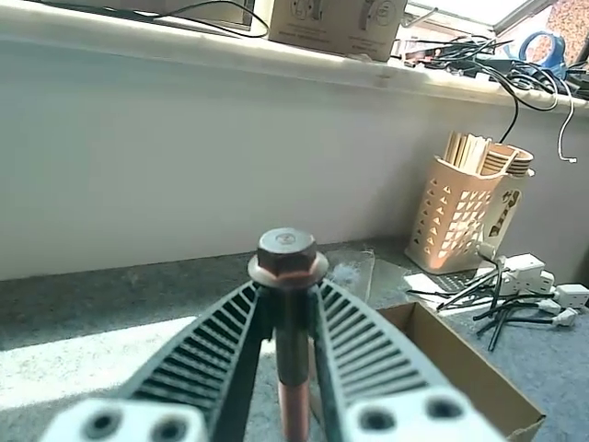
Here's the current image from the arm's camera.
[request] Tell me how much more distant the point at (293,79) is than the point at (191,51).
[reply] Approximately 100 mm
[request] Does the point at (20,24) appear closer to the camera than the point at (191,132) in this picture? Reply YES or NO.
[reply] YES
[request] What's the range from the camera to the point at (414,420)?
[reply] Approximately 71 mm
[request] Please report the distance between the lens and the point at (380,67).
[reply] Approximately 496 mm
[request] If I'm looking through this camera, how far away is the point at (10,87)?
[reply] Approximately 366 mm
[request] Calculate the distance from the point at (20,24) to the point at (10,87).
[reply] Approximately 70 mm
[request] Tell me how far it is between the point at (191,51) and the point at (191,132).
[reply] Approximately 96 mm
